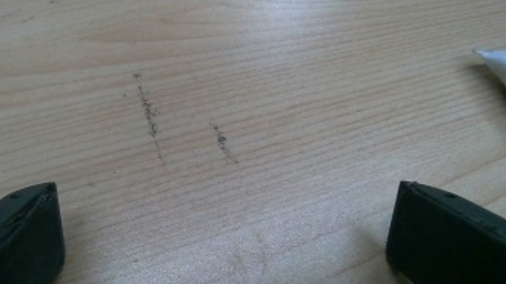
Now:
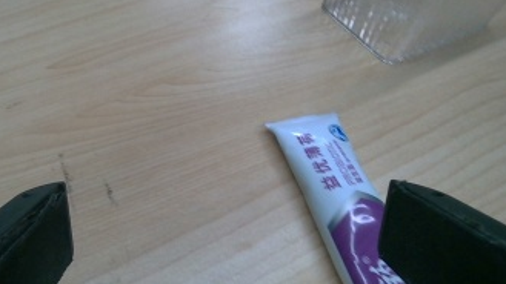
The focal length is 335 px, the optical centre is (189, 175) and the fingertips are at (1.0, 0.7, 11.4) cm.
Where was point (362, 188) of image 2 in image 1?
out of view
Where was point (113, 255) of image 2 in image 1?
[236, 247]
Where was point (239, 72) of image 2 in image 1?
out of view
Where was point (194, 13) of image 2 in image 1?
out of view
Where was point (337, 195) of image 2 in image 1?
out of view
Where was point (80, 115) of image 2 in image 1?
[165, 20]
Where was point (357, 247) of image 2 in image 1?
out of view
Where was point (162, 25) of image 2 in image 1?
out of view
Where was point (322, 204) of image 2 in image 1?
out of view
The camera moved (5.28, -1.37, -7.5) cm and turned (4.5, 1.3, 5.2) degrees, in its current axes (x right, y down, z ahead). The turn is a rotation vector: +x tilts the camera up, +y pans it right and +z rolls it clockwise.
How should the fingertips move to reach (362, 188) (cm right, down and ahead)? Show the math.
In image 1: out of view, so can't triangulate
Depth ≈ 16.6 cm
Right of the camera = (x - centre x) · depth / focal length = (362 - 189) · 16.6 / 335 = 8.6 cm
Down from the camera = (y - centre y) · depth / focal length = (188 - 175) · 16.6 / 335 = 0.6 cm
From the fingertips = (right, down, depth) - fingertips = (8.6, 0.6, 16.6) - (1.0, 0.7, 11.4) = (7.6, -0.1, 5.2) cm
Would the fingertips close on that exact spot? no
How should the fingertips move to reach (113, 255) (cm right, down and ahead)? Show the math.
In image 1: (236, 247)
Lens distortion: small
With the camera's turn undone = (236, 247) rotated by (-4.5, -1.3, -5.2) degrees = (237, 270)
Parallax in x = 237 - 113 = 124 px
Pixels from centre = 237 - 189 = 48 px
Depth = (focal length · move right - pixels from centre · move ahead) / parallax = (335 · 5.28 - 48 · (-7.5)) / 124 = (1768.8 - (-360)) / 124 = 2128.8 / 124 = 17.2 cm
Right of the camera = (x - centre x) · depth / focal length = (113 - 189) · 17.2 / 335 = -3.9 cm
Down from the camera = (y - centre y) · depth / focal length = (255 - 175) · 17.2 / 335 = 4.1 cm
From the fingertips = (right, down, depth) - fingertips = (-3.9, 4.1, 17.2) - (1.0, 0.7, 11.4) = (-4.9, 3.4, 5.8) cm
Would the fingertips close on that exact spot? no
